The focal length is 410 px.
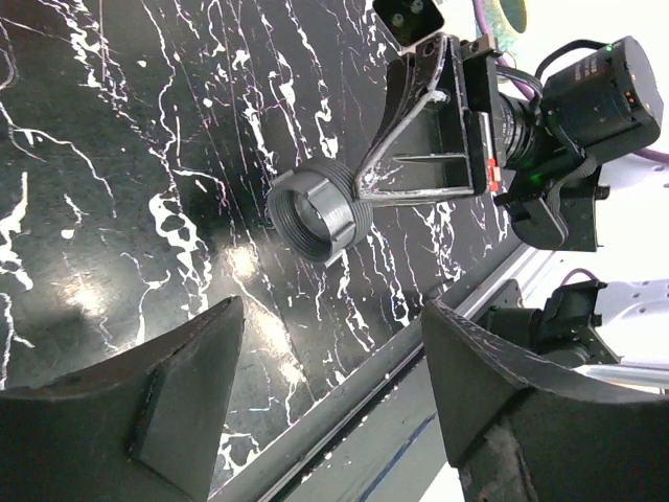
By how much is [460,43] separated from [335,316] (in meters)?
0.233

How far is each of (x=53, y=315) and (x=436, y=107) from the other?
0.255m

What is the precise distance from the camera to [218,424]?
121 millimetres

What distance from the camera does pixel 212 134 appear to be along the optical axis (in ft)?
0.996

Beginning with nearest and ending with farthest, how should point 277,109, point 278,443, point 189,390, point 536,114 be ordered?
1. point 189,390
2. point 536,114
3. point 278,443
4. point 277,109

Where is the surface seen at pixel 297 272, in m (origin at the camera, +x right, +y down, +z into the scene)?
(-0.032, 0.015, 0.343)

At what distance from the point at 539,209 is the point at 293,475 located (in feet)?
0.940

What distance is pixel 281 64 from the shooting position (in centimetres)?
35.4

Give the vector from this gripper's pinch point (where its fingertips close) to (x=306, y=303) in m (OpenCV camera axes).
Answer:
(-0.023, 0.022, 0.198)

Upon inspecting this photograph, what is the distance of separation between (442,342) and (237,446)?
228 millimetres

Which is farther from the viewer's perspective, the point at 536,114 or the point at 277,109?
the point at 277,109

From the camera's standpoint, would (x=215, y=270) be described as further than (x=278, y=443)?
No

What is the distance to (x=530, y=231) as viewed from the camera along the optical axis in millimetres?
329

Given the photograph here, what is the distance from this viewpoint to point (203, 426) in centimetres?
10.7

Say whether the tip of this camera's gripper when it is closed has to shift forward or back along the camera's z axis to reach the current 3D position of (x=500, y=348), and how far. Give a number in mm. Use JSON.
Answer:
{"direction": "back", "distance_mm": 52}

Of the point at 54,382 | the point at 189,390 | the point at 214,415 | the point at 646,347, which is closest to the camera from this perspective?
the point at 54,382

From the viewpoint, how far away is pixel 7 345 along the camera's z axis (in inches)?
8.36

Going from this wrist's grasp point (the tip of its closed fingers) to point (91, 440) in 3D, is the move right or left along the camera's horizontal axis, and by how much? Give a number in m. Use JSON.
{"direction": "left", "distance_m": 0.034}

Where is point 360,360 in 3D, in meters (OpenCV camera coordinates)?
(0.023, 0.099, 0.382)

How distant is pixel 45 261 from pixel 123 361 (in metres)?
0.183

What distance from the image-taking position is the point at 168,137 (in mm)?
281

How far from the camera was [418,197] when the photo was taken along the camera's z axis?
237 mm

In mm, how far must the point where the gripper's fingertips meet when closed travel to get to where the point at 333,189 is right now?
86

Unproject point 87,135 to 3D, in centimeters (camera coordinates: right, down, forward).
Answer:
(-15.2, -7.3, 24.7)

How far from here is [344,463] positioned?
0.356 meters

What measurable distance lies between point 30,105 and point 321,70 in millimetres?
240

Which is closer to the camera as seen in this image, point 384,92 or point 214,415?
point 214,415
